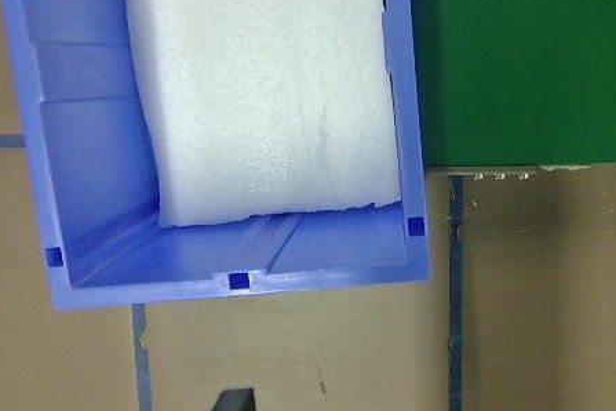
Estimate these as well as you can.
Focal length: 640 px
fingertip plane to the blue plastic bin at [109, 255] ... 20.8 cm
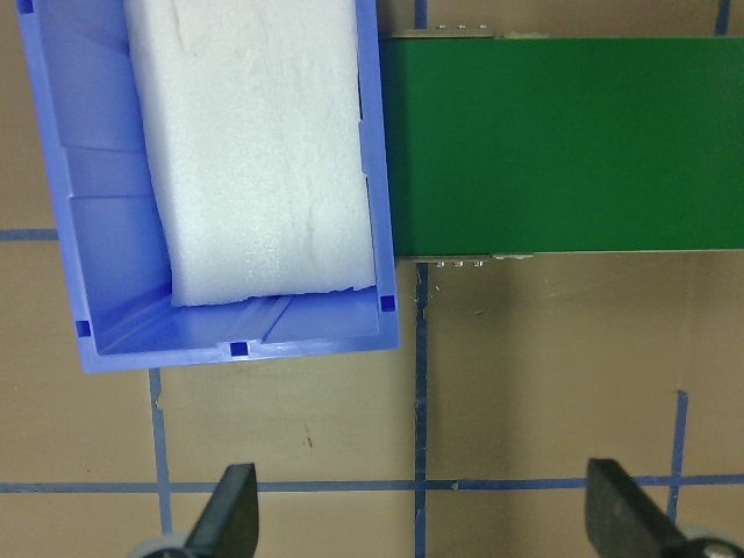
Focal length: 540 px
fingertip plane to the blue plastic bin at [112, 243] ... 20.5 cm
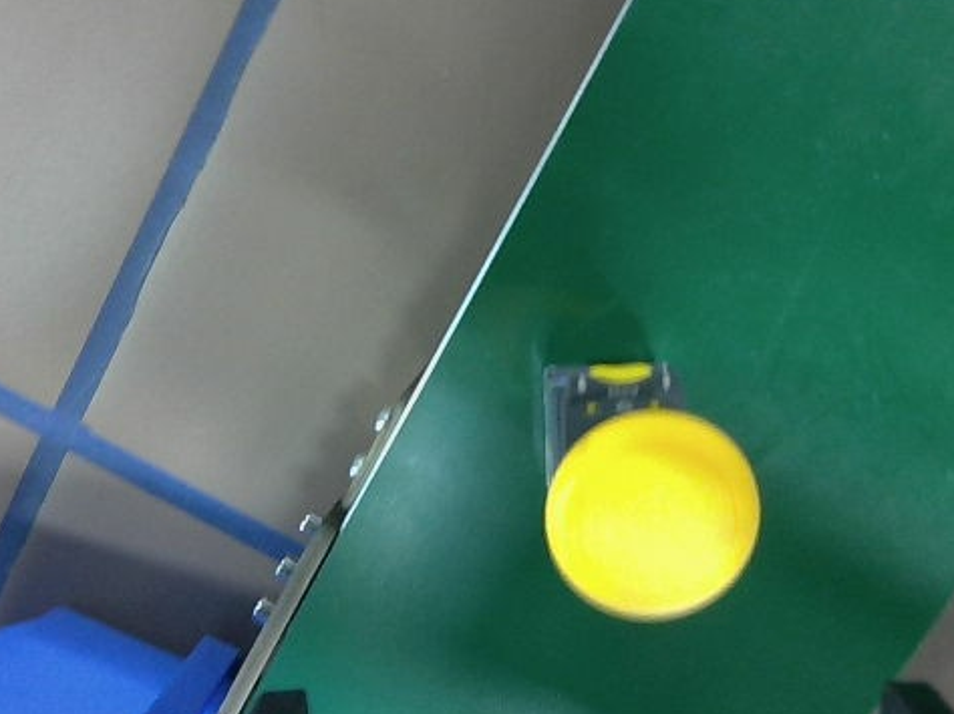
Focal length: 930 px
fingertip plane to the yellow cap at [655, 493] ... 1.6 cm
